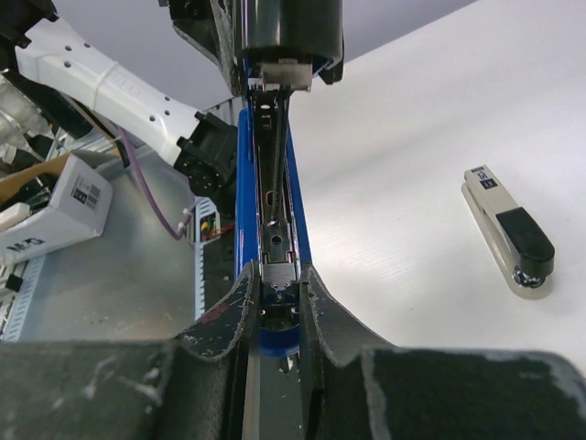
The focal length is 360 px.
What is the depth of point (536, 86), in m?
0.477
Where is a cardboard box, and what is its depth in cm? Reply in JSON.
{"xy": [74, 215], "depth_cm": 60.6}
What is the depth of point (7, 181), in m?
0.695
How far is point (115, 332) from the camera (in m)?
0.510
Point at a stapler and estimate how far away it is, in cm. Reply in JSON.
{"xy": [524, 252], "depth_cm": 30.9}
